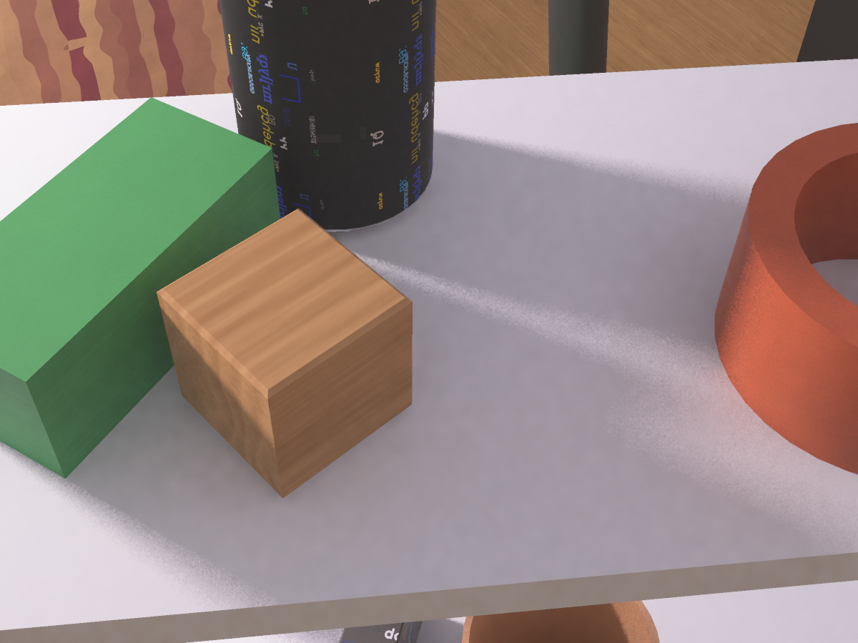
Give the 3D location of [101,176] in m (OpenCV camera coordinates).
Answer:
(-0.097, -0.043, 0.338)

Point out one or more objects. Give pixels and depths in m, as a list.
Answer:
- block (114, 271): 0.312 m

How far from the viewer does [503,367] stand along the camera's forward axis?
34.9 cm

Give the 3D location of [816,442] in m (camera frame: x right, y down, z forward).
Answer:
(0.110, 0.034, 0.325)

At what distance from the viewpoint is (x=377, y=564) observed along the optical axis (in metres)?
0.304

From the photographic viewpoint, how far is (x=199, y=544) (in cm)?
30.7

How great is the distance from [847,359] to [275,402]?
148mm

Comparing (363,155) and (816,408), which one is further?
(363,155)

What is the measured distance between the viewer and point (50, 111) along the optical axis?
0.426 m

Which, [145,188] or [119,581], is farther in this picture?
[145,188]

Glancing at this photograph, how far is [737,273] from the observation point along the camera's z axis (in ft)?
1.094

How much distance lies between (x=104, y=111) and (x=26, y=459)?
15.6cm

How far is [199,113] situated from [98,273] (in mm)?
132

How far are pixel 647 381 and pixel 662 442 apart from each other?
2.2cm

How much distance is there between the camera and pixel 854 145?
1.134ft

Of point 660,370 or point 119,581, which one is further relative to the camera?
point 660,370

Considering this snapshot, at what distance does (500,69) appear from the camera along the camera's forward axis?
9.338 feet

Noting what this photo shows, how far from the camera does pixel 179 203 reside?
1.084 ft
